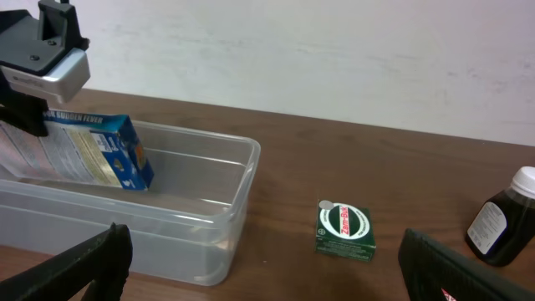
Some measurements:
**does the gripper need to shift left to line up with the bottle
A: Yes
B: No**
B: No

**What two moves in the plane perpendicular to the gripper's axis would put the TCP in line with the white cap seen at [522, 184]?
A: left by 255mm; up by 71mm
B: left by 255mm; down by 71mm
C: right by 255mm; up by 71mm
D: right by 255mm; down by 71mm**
D: right by 255mm; down by 71mm

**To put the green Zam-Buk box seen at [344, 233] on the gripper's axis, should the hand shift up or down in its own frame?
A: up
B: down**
B: down

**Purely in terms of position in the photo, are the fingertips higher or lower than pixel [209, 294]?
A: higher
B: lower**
A: higher

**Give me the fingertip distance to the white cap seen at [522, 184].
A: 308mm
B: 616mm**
A: 308mm

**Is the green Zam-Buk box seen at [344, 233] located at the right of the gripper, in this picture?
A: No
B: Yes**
B: Yes

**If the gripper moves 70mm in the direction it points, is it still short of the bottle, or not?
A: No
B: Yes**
B: Yes

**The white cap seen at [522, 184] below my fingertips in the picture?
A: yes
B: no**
B: no

